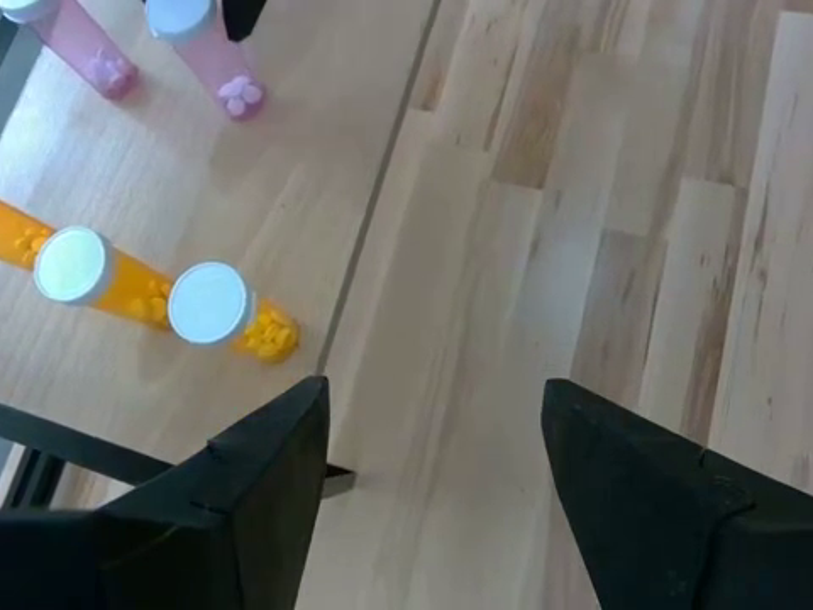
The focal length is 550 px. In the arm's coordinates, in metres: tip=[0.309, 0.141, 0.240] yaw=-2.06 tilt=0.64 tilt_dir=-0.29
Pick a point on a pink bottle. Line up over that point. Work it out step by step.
Pink bottle: at (112, 66)
Spot straight below the gripper: (474, 446)
Gap right in the picture ≈ -0.160 m
Gap up in the picture ≈ 0.171 m
Picture right, in the arm's axes = (cos(yaw), sin(yaw)) = (cos(-2.06), sin(-2.06)) = (-0.470, -0.883)
Picture up, in the arm's axes = (-sin(yaw), cos(yaw)) = (0.883, -0.470)
Move = gap right × picture right + gap up × picture up = -0.160 × (-0.470, -0.883) + 0.171 × (0.883, -0.470) = (0.226, 0.061) m
Goal = tip + move = (0.309, 0.141) + (0.226, 0.061) = (0.535, 0.202) m
Distance to move = √(0.226² + 0.061²) = 0.234 m
Lined up already (within 0.02 m)? 0.234 ≥ 0.02, so no
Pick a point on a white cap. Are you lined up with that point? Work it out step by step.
White cap: at (210, 304)
Spot straight below the gripper: (474, 446)
Gap right in the picture ≈ -0.075 m
Gap up in the picture ≈ 0.037 m
Picture right, in the arm's axes = (cos(yaw), sin(yaw)) = (cos(-2.06), sin(-2.06)) = (-0.470, -0.883)
Picture up, in the arm's axes = (-sin(yaw), cos(yaw)) = (0.883, -0.470)
Move = gap right × picture right + gap up × picture up = -0.075 × (-0.470, -0.883) + 0.037 × (0.883, -0.470) = (0.068, 0.049) m
Goal = tip + move = (0.309, 0.141) + (0.068, 0.049) = (0.377, 0.190) m
Distance to move = √(0.068² + 0.049²) = 0.084 m
Lined up (within 0.02 m)? 0.084 ≥ 0.02, so no
